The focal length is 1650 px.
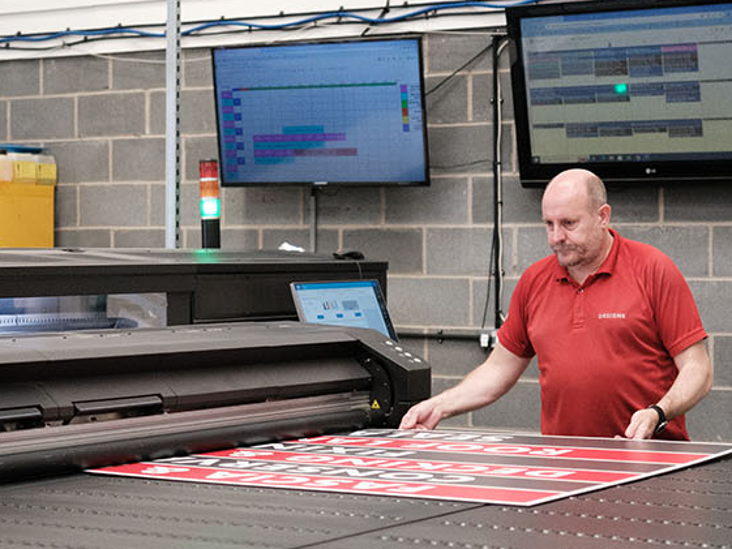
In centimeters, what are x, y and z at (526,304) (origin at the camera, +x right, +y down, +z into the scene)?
(43, 8, 450)

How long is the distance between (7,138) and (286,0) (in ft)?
5.01

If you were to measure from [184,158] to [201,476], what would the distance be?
452cm

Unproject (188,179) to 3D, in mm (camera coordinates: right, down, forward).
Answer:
(-767, -410, 7079)

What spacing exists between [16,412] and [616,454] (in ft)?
3.76

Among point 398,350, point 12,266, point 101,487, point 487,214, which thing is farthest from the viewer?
point 487,214

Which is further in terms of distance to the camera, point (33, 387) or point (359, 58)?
point (359, 58)

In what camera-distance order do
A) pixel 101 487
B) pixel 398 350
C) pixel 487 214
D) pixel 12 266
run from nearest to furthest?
pixel 101 487
pixel 12 266
pixel 398 350
pixel 487 214

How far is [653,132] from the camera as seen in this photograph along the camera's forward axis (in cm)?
590

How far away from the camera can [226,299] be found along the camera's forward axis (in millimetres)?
3599

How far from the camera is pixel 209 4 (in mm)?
6849

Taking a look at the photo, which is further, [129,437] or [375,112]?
[375,112]

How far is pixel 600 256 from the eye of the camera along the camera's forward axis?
171 inches

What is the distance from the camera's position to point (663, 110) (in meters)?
5.86

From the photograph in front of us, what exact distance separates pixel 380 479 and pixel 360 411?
920 mm

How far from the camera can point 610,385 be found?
4.30 meters

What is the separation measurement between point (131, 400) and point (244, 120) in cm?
384

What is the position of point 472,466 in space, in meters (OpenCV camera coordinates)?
(0.18, 0.33, 2.82)

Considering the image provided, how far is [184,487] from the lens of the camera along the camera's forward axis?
2.49 metres

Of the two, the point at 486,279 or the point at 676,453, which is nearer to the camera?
the point at 676,453

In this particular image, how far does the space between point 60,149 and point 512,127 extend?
210cm

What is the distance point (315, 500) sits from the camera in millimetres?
2376

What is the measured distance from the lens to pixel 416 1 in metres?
6.43
